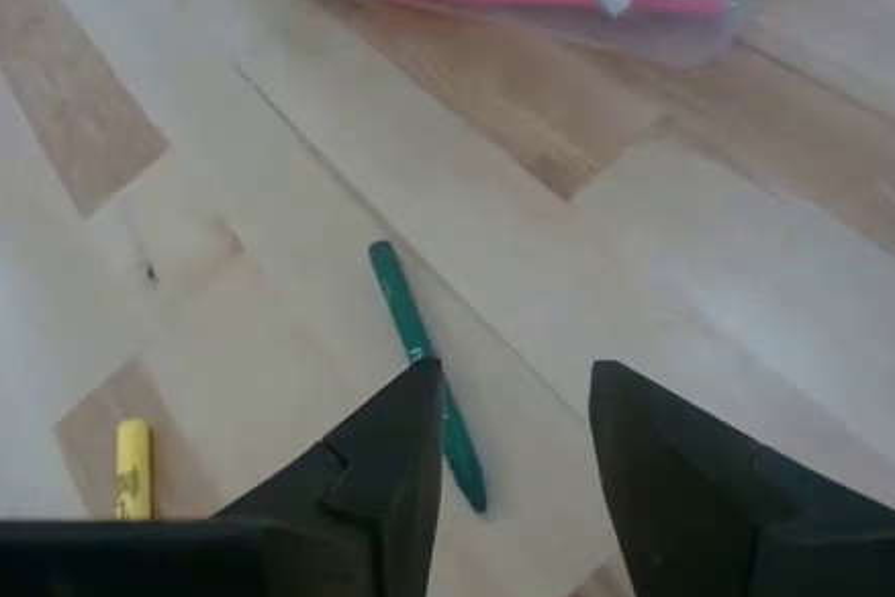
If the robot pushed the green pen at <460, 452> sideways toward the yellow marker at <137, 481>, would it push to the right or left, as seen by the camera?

left

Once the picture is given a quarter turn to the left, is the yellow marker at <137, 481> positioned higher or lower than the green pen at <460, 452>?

lower

